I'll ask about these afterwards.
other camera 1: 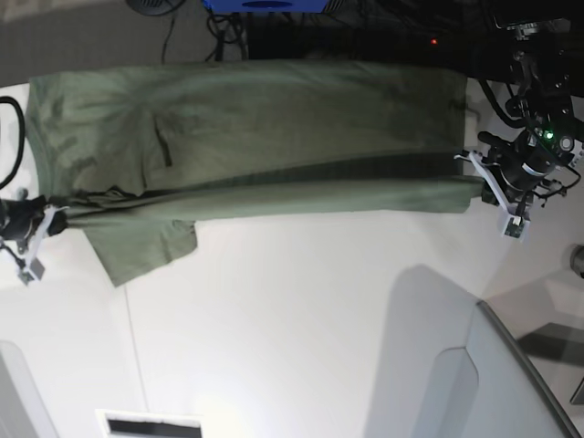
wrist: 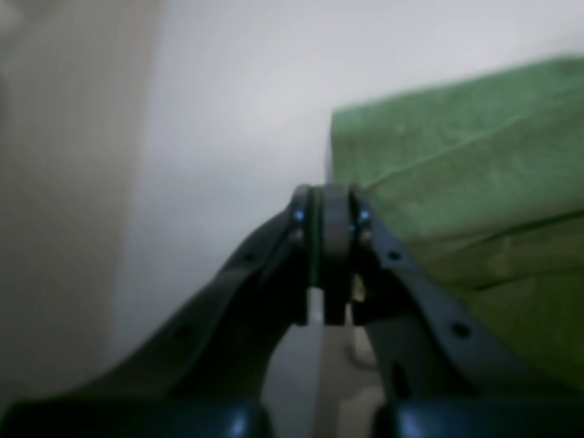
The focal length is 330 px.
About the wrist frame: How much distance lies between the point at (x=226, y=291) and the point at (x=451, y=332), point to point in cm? 4.6 cm
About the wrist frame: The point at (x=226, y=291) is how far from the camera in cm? 7.3 cm
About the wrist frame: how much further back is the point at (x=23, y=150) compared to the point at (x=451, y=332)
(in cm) 23.9 cm
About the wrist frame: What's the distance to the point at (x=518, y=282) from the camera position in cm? 15.1 cm
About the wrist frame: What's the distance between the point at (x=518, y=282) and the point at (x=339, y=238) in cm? 11.5 cm
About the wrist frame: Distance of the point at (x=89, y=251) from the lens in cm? 27.6 cm
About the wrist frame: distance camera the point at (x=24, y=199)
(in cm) 30.1 cm
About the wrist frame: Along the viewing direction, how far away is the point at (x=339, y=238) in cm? 9.5 cm
